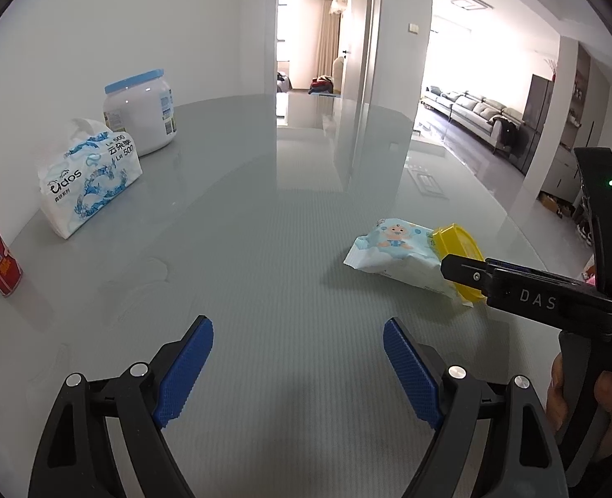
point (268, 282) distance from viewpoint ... 19.8 cm
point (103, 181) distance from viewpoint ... 24.5 cm
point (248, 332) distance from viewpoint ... 16.5 cm
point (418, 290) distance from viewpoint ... 20.1 cm
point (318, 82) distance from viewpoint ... 316.3 cm
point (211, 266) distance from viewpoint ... 20.7 cm
